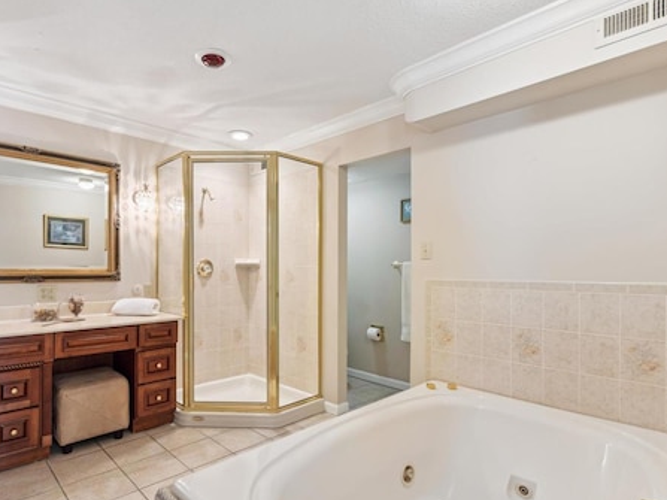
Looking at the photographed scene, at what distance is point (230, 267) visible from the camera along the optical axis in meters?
3.56

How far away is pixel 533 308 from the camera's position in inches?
86.6

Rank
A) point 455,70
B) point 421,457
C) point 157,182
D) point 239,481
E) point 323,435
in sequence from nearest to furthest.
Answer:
point 239,481, point 323,435, point 421,457, point 455,70, point 157,182

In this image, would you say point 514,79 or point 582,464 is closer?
point 582,464

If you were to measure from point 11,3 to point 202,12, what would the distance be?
0.81 metres

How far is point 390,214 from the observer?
4106 millimetres

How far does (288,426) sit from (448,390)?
1.27m

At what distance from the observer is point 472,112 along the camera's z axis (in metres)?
2.33

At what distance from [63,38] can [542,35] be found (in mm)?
2264

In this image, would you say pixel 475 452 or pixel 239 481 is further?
pixel 475 452

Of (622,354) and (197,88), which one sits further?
(197,88)

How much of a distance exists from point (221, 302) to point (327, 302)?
96 cm

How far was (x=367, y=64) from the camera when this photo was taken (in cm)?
236

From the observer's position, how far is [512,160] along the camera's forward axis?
2304 mm

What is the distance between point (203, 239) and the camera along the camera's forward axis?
3361 mm

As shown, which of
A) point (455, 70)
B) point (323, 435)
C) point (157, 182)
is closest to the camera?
point (323, 435)

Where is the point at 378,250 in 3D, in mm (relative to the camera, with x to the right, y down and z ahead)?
(420, 6, 4192)

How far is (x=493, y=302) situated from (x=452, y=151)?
2.95 feet

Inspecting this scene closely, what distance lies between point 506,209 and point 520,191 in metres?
0.11

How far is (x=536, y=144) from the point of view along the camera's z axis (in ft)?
7.32

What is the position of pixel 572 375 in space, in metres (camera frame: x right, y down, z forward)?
(1.11, 0.60, 2.08)

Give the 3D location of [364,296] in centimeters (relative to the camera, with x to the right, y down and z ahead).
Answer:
(30, 48, 429)

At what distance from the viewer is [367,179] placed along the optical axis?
4201 mm
